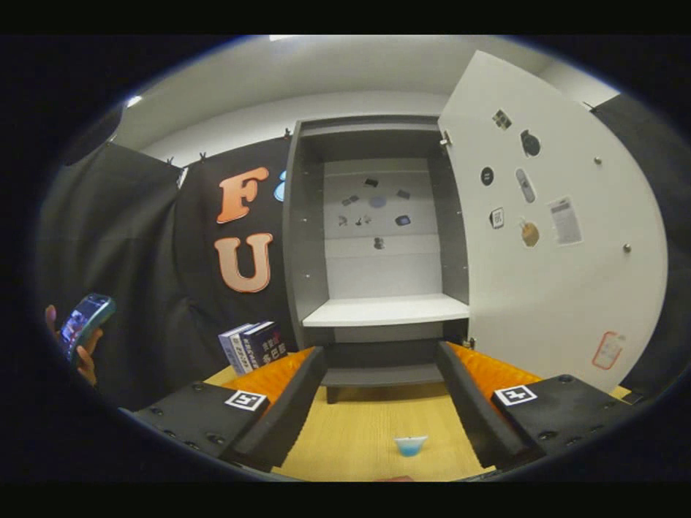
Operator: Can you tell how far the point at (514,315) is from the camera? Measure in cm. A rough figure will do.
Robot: 31 centimetres
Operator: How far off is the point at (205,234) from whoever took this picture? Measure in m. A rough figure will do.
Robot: 1.04 metres
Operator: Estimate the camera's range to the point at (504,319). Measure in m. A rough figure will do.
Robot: 0.34 metres
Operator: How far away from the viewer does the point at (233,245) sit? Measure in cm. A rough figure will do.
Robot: 101 centimetres
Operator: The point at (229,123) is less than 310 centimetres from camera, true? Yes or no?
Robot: yes
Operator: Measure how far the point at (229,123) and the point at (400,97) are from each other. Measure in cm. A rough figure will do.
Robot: 162 centimetres
